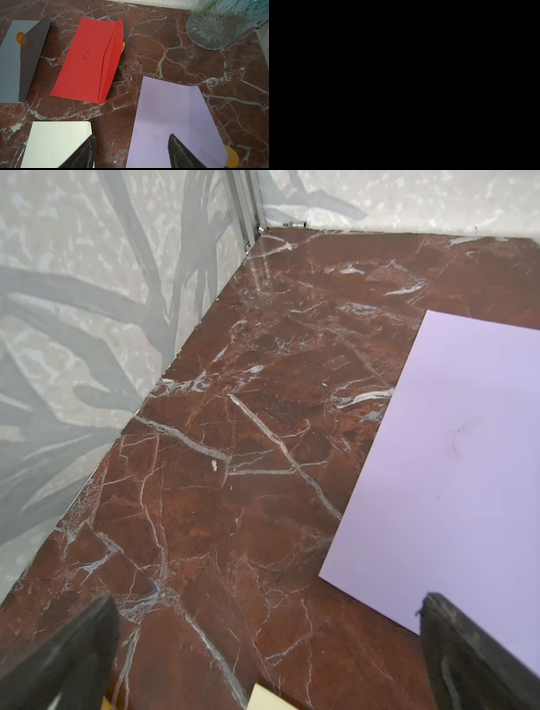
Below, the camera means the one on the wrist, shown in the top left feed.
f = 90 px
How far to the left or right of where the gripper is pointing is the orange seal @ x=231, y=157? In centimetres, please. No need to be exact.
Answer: About 19 centimetres to the right, I think.
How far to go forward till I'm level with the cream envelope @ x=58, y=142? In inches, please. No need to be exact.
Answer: 2 inches more.
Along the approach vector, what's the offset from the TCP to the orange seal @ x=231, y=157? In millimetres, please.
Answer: About 44 millimetres.
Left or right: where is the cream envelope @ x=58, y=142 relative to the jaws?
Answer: Left.
